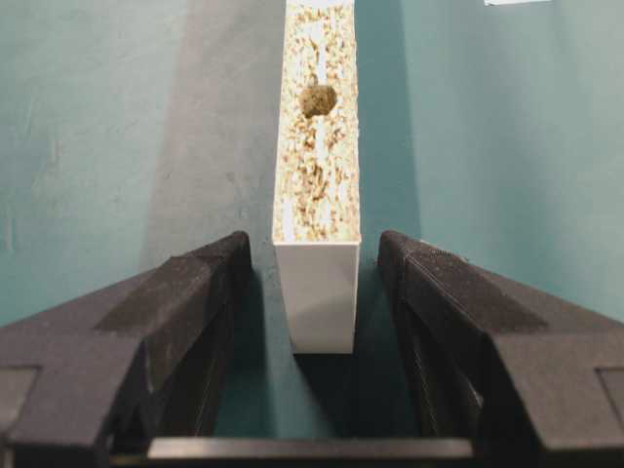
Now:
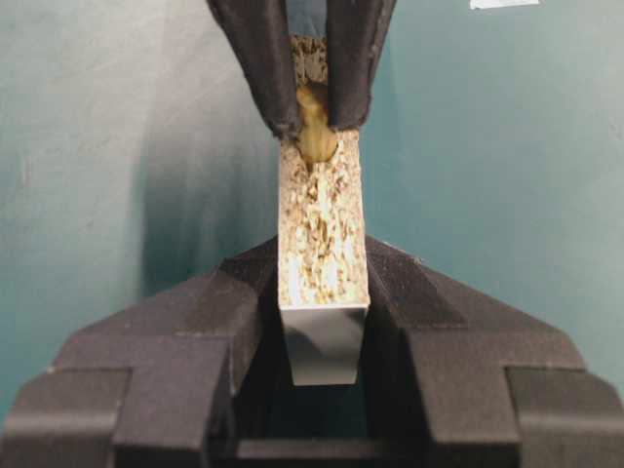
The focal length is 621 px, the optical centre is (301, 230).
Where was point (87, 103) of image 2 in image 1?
[115, 90]
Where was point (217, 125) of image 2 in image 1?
[241, 109]
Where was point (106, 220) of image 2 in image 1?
[133, 196]
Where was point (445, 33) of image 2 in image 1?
[460, 27]
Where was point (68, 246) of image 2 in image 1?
[95, 219]
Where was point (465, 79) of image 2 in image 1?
[481, 68]
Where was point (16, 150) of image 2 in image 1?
[46, 132]
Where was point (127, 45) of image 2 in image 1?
[154, 38]
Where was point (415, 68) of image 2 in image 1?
[432, 58]
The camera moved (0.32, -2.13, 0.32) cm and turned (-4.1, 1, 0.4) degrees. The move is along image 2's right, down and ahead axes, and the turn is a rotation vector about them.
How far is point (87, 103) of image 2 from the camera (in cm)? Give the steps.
Match in image 1: (115, 90)
Lens distortion: small
Without the rotation = (115, 90) rotated by (4.1, -1, -0.4) degrees = (98, 43)
Shift in y = 43 - 103 = -60 px
Pixels from centre = 43 - 230 = -187 px
Depth = (focal length * move down - pixels from centre * move ahead) / shift = (621 * (-2.13) - (-187) * 0.32) / (-60) = (-1322.73 - (-59.84)) / (-60) = -1262.89 / (-60) = 21.0 cm
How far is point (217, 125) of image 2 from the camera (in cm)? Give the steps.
Match in image 1: (241, 109)
Lens distortion: small
Without the rotation = (241, 109) rotated by (4.1, -1, -0.4) degrees = (228, 62)
Shift in y = 62 - 125 = -63 px
Pixels from centre = 62 - 230 = -168 px
Depth = (focal length * move down - pixels from centre * move ahead) / shift = (621 * (-2.13) - (-168) * 0.32) / (-63) = (-1322.73 - (-53.76)) / (-63) = -1268.97 / (-63) = 20.1 cm
